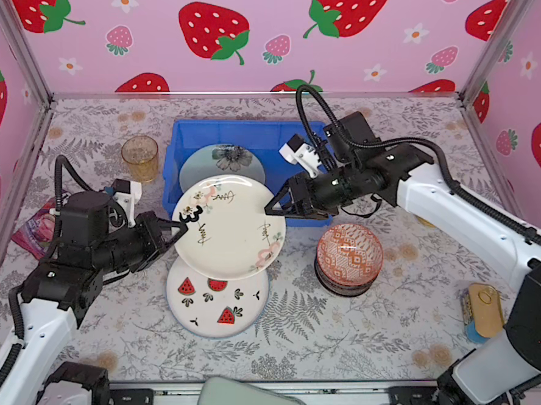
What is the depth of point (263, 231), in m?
0.782
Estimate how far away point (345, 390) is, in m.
0.791
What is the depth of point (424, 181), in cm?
56.9
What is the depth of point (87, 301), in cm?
57.2
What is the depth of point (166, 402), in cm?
78.1
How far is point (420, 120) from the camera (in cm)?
119.3
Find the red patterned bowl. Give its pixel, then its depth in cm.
(349, 255), 86.1 cm
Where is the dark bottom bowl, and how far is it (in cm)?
(346, 290), 80.9 cm
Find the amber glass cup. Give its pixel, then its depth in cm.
(142, 159), 97.7 cm
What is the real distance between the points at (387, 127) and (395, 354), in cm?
56.6
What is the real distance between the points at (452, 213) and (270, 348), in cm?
46.4
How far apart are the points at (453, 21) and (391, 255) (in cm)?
59.9
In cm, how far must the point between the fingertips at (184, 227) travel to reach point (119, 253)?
14.6
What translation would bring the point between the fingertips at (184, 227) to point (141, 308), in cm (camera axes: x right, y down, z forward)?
-9.6, 17.7, 9.4
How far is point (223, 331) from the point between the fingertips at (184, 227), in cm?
22.3
